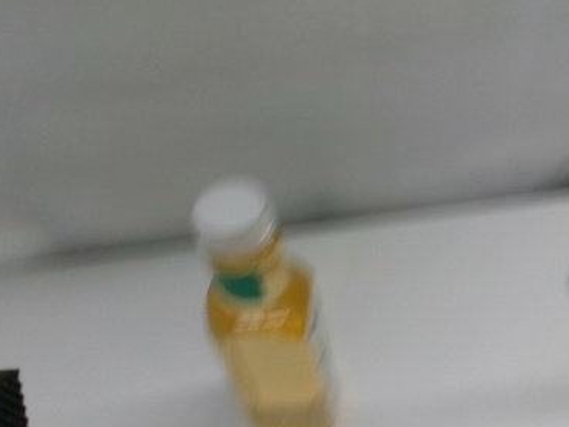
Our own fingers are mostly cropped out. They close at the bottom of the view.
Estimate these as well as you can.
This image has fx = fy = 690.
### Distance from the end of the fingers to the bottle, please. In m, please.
0.238m from the fingertips.

